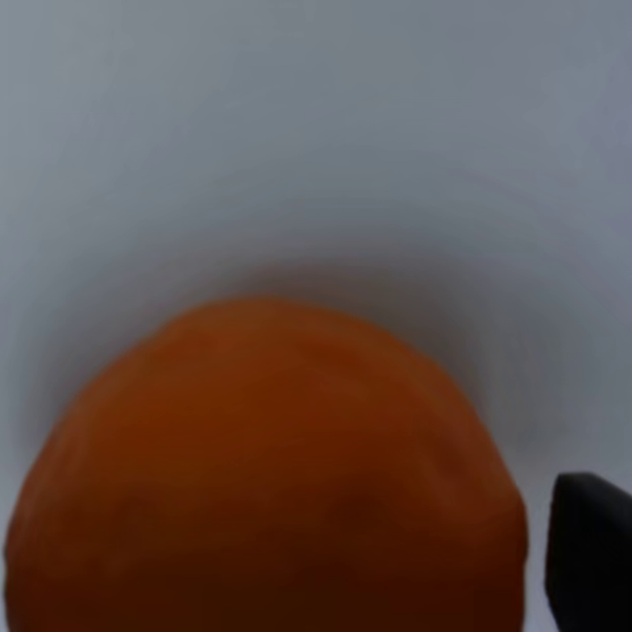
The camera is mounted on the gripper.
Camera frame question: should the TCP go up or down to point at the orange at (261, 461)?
Up.
